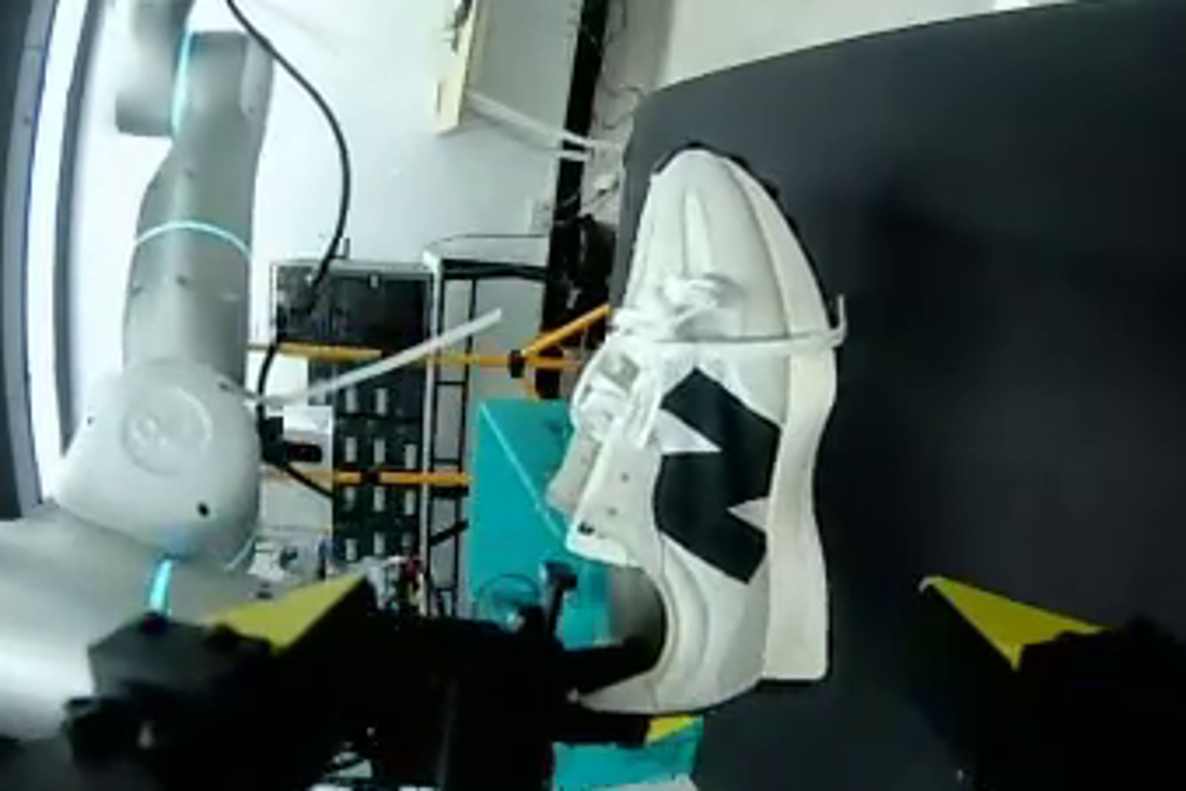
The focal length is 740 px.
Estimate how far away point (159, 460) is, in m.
0.28
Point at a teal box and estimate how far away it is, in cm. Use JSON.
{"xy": [523, 435], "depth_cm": 79.9}
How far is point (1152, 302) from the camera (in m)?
0.28
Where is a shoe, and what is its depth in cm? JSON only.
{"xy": [708, 393], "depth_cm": 34.0}
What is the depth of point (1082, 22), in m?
0.32
